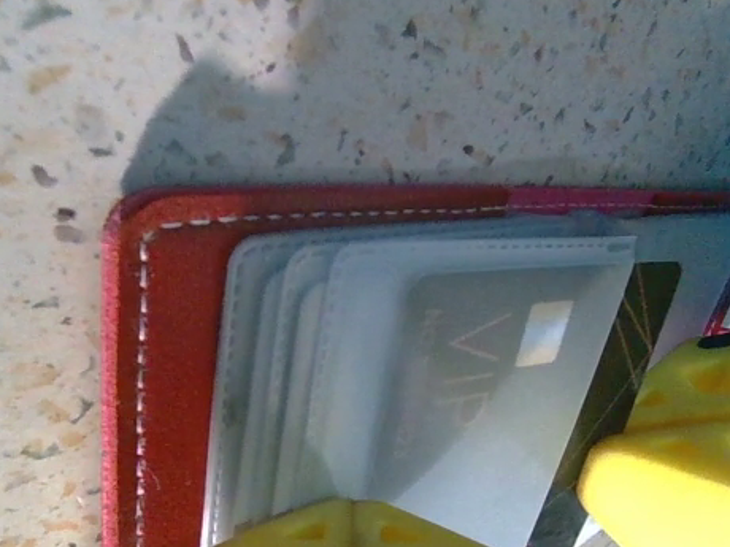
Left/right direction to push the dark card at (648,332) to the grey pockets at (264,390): left.
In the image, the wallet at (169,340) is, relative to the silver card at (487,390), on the left.
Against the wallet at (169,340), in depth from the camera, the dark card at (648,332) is farther.
